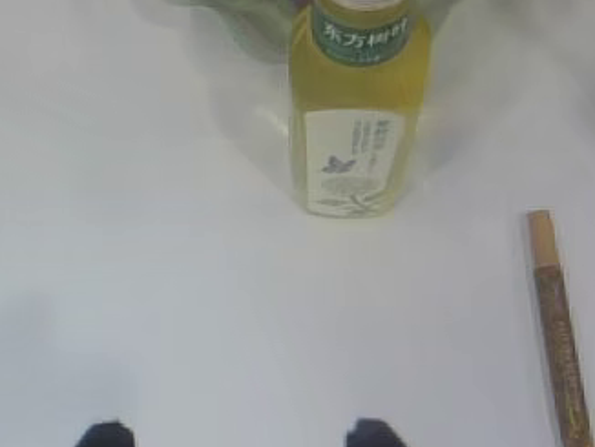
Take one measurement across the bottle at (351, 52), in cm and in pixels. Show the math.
Real size ≈ 5.8 cm
Edges: (291, 52), (429, 52)
Size in pixels = 429 - 291 = 138 px
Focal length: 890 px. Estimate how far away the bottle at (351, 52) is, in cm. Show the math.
Depth = focal length * real size / size in pixels = 890 * 5.8 / 138 = 37.4 cm
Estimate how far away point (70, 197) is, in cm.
51.6
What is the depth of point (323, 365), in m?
0.469
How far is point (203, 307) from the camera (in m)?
0.486
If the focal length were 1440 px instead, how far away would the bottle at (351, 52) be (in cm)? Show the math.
Depth = focal length * real size / size in pixels = 1440 * 5.8 / 138 = 60.5 cm
